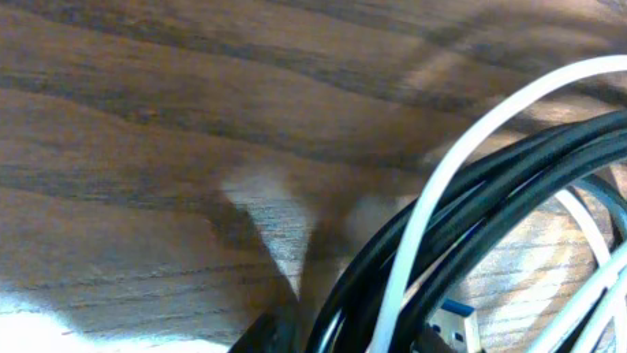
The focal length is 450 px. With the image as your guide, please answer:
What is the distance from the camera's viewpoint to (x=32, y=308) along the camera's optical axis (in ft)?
0.25

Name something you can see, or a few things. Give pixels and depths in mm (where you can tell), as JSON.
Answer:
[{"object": "blue-tipped plug", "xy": [451, 324], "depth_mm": 102}, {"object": "white strand", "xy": [508, 107]}]

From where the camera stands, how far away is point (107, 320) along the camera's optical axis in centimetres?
8.2

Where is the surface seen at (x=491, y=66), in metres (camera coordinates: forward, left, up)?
(0.087, -0.036, 0.022)

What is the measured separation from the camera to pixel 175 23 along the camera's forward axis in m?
0.07

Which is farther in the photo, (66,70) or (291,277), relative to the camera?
(291,277)

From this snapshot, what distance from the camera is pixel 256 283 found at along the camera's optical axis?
90 millimetres

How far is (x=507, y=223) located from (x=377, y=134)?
29 mm

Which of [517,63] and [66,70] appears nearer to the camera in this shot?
[66,70]

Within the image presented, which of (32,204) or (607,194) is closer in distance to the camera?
(32,204)

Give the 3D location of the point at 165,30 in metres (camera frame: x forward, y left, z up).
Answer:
(0.066, 0.022, 0.021)

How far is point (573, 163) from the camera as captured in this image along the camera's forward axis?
78mm

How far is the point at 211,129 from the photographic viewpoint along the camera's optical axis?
0.07 meters

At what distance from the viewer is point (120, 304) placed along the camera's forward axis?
8.2 centimetres

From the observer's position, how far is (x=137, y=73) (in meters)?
0.07

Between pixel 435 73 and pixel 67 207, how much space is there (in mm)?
68

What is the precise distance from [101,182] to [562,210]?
0.11 meters
